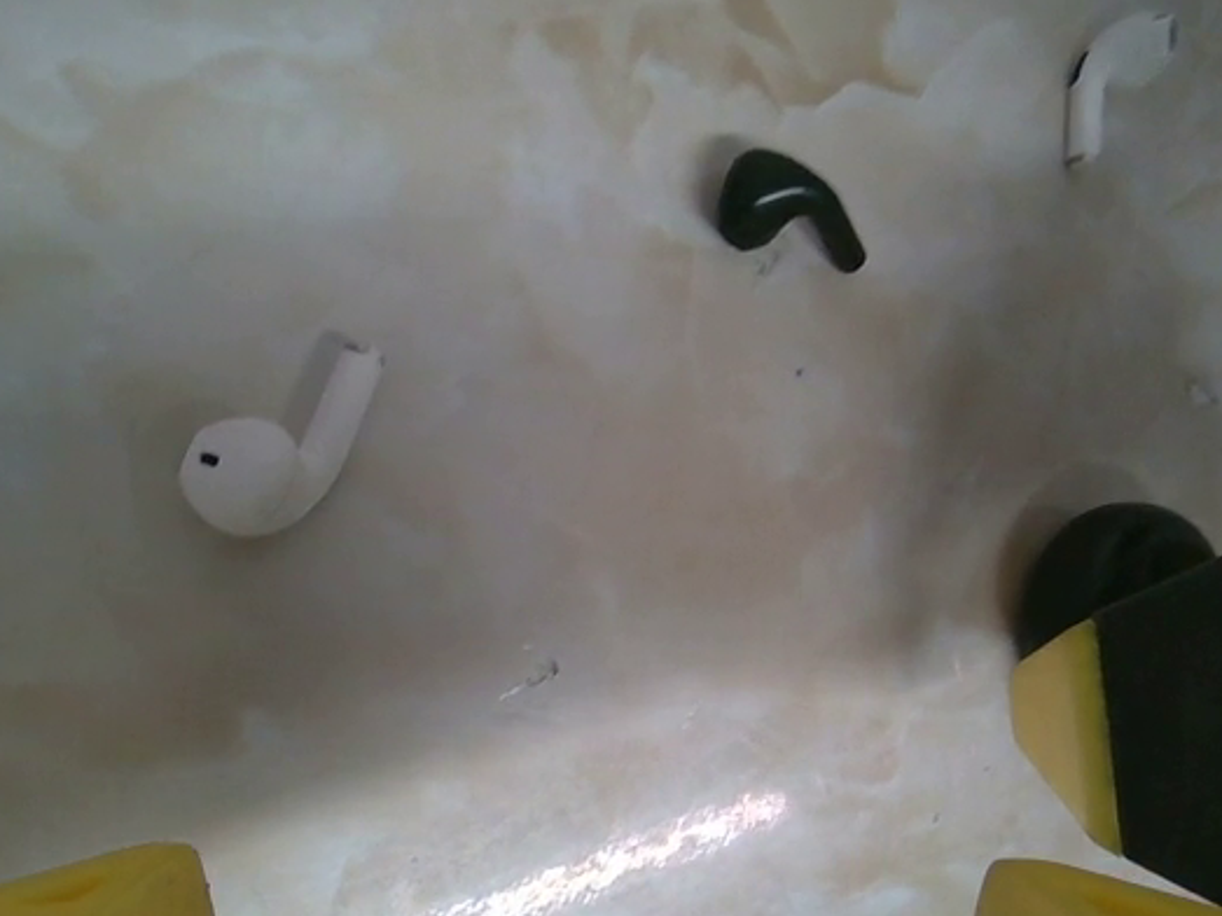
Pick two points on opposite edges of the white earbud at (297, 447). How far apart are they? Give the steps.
Actual size: about 2.8 cm
Edges: (194, 507), (366, 408)
Size in pixels = sqrt((366 - 194)^2 + (507 - 408)^2) = 198 px
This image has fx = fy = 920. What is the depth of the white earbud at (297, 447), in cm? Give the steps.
Depth = focal length * actual size / size in pixels = 920 * 2.8 / 198 = 13.0 cm
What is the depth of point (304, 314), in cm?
13.1
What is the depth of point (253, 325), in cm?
12.8
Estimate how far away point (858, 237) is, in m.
0.17
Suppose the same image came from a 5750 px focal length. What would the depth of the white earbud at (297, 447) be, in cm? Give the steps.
Depth = focal length * actual size / size in pixels = 5750 * 2.8 / 198 = 81.3 cm
